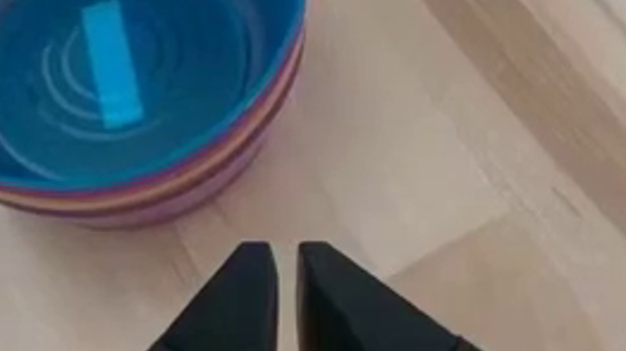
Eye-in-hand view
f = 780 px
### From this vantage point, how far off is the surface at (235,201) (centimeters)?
24.3

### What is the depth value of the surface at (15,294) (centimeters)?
23.2

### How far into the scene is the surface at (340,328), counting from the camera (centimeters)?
8.0

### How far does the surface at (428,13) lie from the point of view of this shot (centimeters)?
26.9

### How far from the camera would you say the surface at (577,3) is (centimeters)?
27.1

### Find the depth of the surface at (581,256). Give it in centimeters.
24.0

